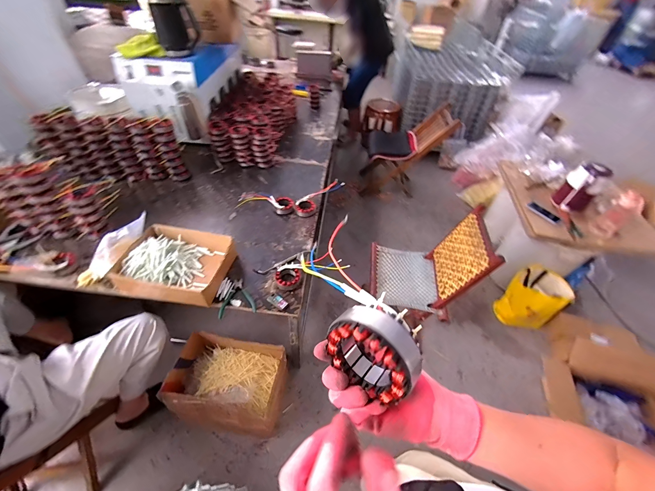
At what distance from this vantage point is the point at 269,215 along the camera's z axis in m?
1.18

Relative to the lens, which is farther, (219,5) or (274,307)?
(219,5)

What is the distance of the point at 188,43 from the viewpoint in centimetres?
124.6

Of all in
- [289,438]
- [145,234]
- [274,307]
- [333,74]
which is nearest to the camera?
[274,307]

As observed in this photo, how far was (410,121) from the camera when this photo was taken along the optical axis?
229.8cm

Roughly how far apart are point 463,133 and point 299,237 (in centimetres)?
188.3

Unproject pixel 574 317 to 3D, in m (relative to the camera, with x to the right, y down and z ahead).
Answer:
(1.223, 0.359, 1.372)

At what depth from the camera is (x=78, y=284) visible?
0.90 meters

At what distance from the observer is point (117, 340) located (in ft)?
2.93

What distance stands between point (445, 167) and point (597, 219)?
125.2 centimetres

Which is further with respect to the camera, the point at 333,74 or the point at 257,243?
the point at 333,74

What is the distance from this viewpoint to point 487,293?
163.0 centimetres

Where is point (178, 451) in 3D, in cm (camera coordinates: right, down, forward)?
(-58.3, 80.4, 108.1)

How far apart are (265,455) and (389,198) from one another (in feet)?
5.71

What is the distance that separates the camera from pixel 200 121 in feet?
4.42

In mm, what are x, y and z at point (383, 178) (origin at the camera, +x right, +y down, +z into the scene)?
(449, -545, 2238)

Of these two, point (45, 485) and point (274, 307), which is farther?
point (45, 485)

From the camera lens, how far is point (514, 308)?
1.37 metres

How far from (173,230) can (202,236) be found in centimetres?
9.9

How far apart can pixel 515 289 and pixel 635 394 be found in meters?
0.57

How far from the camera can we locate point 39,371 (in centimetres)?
77.2

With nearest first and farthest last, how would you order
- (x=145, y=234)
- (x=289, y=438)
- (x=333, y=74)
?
(x=145, y=234) < (x=289, y=438) < (x=333, y=74)

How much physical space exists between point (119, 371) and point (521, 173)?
6.722 feet
